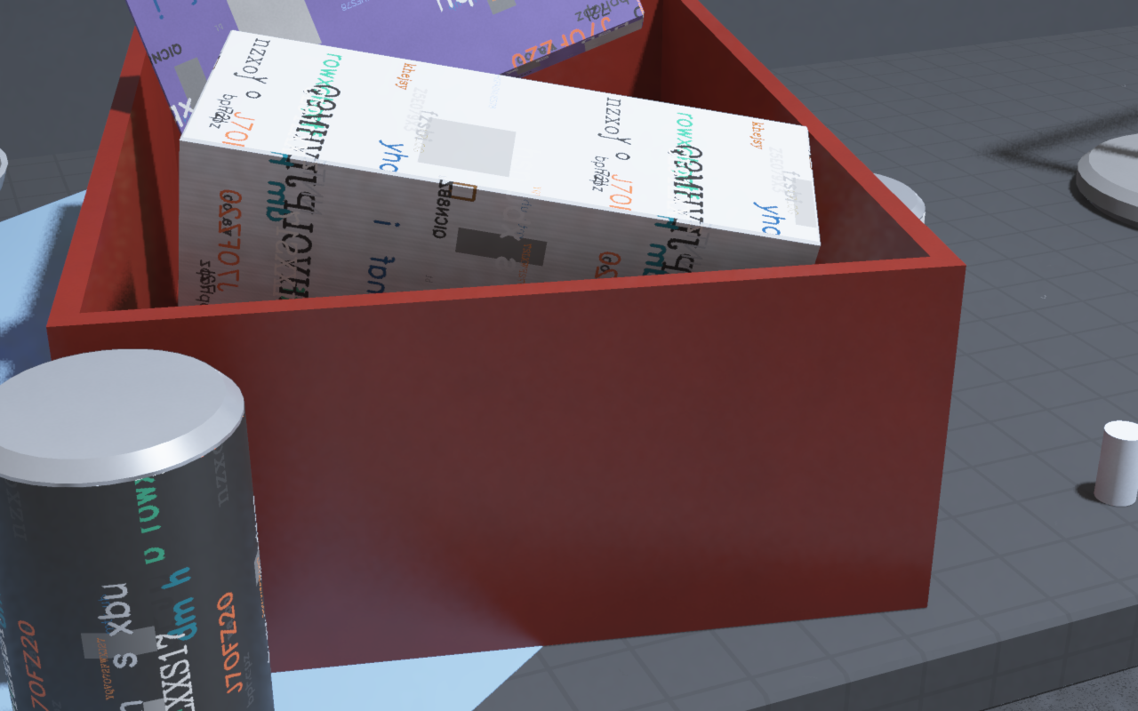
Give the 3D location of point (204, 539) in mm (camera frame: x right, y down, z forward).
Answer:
(-87, 44, 385)

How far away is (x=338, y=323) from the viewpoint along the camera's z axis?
44.9 centimetres

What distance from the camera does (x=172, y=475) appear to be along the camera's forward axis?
1.222 feet

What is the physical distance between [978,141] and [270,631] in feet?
2.012

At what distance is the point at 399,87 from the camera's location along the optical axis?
51.3 centimetres

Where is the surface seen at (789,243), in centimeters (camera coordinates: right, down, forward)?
(6.5, -3.3, 48.3)

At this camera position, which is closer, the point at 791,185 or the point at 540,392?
the point at 540,392

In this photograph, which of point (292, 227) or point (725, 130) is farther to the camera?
point (725, 130)

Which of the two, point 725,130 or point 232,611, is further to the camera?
point 725,130

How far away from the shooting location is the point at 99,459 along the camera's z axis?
0.367 meters

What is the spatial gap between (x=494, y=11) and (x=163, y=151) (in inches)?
8.43

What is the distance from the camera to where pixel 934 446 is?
1.639 ft

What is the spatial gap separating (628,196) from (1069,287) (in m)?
0.354

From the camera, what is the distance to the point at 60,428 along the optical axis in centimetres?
37.9

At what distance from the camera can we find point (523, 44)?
1.937ft

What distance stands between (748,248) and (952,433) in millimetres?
188

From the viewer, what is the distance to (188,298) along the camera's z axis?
0.508 metres
